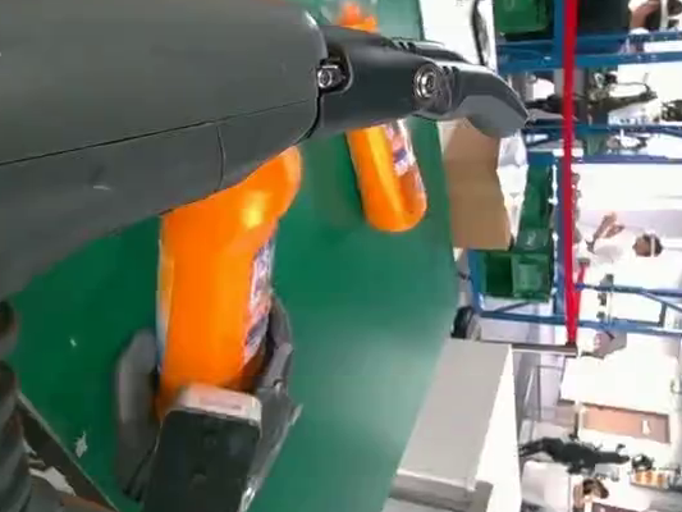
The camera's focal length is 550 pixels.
Query: For this image, is the camera closer to the surface at column 26, row 392 or not, when compared with the surface at column 303, row 398? (yes/no)
Result: yes
Query: How far off is the surface at column 292, row 229 from whoever took this picture, in centimetres? A rough figure will do.
Result: 61
Query: Less than 130cm between the lens and the surface at column 347, row 16? (yes/no)
Result: yes
Query: How far off is the surface at column 392, row 220 from whoever took this picture, in centimetres? A rough figure will do.
Result: 71
Query: Please tell me the depth of the surface at column 92, row 492 as seen from the camera. Answer in centimetres. A rough figure will do.
Result: 41
